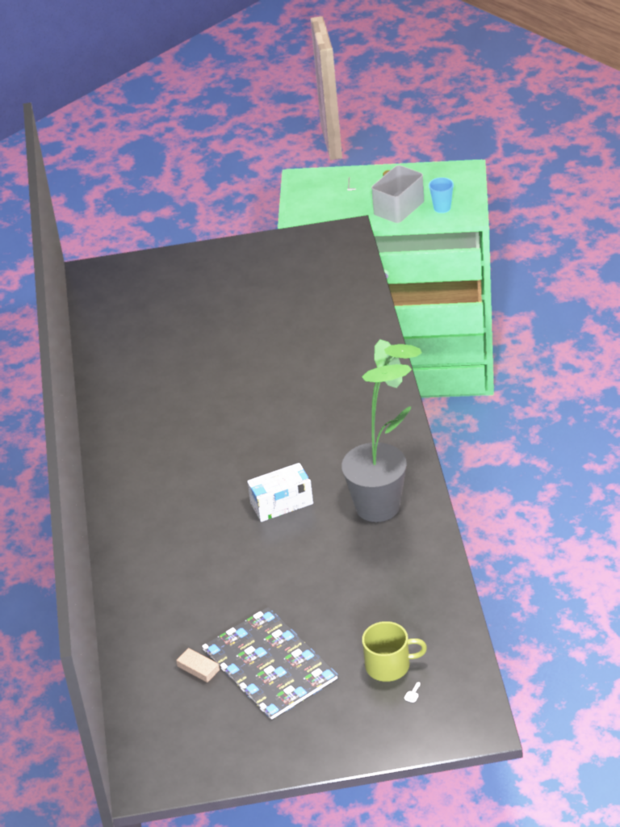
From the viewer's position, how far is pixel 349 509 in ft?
14.360

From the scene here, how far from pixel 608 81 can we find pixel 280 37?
1.219m

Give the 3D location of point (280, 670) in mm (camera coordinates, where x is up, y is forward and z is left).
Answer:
(-521, 4030, 60)

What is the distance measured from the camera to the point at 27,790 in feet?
15.531

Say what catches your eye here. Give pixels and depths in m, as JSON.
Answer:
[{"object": "mug", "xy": [388, 651], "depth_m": 4.053}, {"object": "book", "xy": [270, 663], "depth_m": 4.046}]

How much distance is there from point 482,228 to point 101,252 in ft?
5.053

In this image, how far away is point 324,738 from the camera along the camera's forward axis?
3903 mm

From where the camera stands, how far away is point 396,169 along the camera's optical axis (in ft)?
17.568

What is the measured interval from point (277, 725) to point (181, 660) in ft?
0.853

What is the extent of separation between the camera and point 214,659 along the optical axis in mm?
4078

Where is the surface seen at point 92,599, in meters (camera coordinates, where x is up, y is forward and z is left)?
(-0.394, 4.209, 0.461)

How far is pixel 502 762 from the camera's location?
4.676m

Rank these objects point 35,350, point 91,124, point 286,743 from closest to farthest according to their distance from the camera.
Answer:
1. point 286,743
2. point 35,350
3. point 91,124

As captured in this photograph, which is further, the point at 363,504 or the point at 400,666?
the point at 363,504

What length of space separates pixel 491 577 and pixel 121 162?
229.7 cm

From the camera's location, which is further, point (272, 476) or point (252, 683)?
point (272, 476)

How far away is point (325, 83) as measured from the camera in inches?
251.81

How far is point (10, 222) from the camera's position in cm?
648.5
